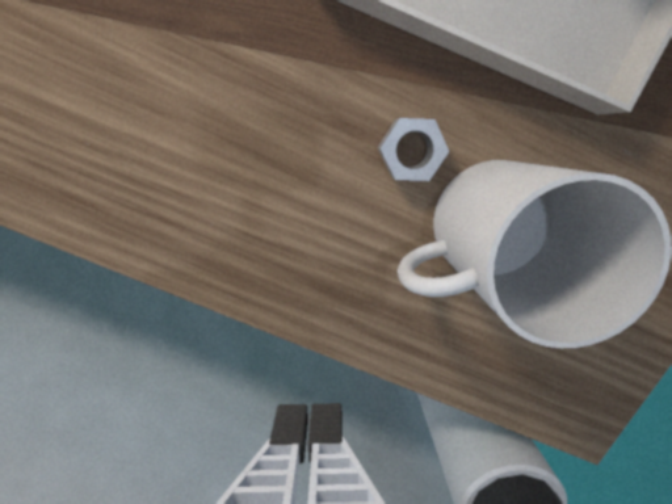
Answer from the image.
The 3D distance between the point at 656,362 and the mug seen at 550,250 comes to 6 in.
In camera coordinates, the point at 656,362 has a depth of 13 in.
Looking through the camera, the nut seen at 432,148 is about 11 in away.
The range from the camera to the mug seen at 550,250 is 12 in.
